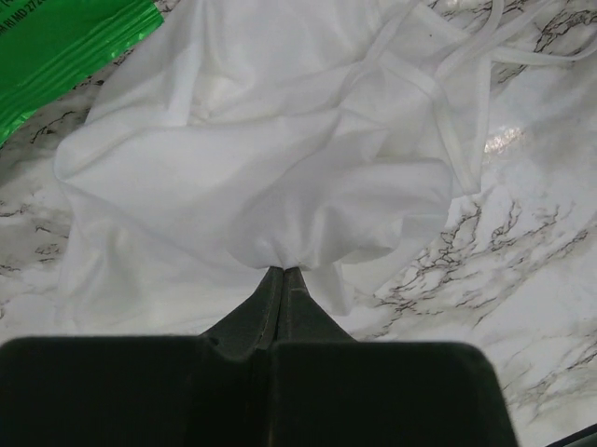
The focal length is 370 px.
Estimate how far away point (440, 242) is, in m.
0.24
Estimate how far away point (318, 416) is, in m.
0.03
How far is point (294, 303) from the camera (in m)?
0.10
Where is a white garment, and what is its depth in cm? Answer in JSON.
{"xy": [284, 134], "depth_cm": 19.9}
